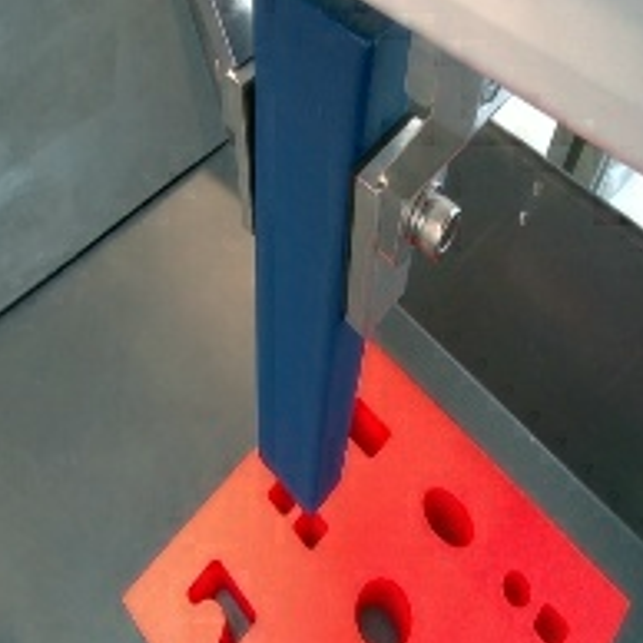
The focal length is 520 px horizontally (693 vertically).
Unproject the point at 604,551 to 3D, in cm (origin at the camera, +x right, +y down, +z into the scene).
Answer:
(21.3, 13.0, 39.2)

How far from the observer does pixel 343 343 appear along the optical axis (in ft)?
0.514

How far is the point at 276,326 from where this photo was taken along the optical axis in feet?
0.545

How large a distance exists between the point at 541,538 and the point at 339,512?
0.134 metres

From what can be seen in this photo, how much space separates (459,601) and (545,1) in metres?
0.306

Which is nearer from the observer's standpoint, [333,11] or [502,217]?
[333,11]

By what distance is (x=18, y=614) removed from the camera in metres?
0.345

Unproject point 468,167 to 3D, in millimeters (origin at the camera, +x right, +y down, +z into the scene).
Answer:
(113, -89, 409)

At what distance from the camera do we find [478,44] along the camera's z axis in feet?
0.247

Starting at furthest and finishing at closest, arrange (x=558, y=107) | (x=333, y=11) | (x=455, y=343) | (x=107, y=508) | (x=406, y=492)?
(x=455, y=343)
(x=107, y=508)
(x=406, y=492)
(x=333, y=11)
(x=558, y=107)

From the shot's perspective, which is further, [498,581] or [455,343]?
[455,343]

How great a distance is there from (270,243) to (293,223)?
0.045 feet

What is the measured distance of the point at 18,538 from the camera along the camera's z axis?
371 millimetres

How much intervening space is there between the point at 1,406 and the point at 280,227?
38.9cm

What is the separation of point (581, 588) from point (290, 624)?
0.610 feet

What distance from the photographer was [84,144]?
51.2 cm

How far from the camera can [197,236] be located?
52.6cm

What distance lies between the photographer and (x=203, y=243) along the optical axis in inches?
20.50

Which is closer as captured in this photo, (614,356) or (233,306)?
(614,356)

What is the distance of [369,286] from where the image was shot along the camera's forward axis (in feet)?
0.432

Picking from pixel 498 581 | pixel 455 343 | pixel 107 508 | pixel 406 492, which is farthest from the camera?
pixel 455 343

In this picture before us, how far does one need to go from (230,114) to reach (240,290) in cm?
36.2

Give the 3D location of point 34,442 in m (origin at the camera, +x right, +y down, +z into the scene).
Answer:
(-0.236, 0.075, 0.408)
